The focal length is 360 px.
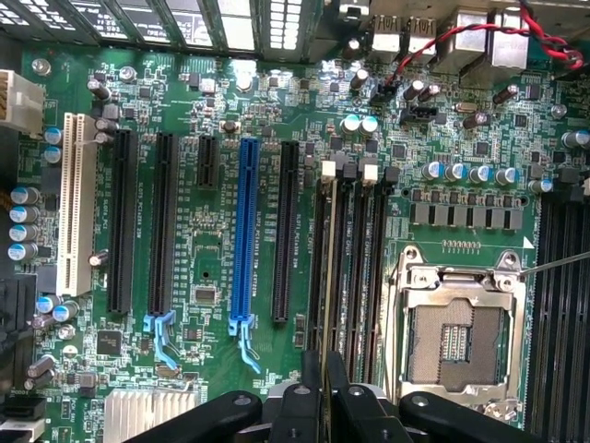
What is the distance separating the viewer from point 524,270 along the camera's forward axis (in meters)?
0.192

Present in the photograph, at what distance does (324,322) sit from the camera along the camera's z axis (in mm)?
190

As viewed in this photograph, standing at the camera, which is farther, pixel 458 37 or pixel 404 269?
pixel 404 269

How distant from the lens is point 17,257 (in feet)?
0.571

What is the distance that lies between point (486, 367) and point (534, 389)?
0.101 feet

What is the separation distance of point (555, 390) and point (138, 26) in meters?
0.285

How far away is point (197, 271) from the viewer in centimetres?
18.9

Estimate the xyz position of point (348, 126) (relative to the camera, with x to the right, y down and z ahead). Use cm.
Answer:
(2.7, -5.0, 18.3)

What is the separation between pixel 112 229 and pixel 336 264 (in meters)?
0.115

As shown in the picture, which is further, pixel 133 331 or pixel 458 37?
pixel 133 331

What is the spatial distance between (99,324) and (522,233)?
23.2cm

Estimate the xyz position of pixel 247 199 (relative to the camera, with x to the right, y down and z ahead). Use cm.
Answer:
(-2.3, -1.3, 18.1)

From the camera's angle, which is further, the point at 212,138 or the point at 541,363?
the point at 541,363

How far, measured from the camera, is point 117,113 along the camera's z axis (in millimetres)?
182

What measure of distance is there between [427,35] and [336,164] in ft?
0.250

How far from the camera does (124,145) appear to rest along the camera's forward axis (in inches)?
6.89

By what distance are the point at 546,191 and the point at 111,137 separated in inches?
8.89

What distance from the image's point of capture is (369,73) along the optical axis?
0.191 meters

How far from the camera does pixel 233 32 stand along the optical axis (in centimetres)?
16.5

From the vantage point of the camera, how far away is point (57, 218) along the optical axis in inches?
7.19

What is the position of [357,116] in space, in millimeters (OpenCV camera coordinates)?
(33, -58, 191)
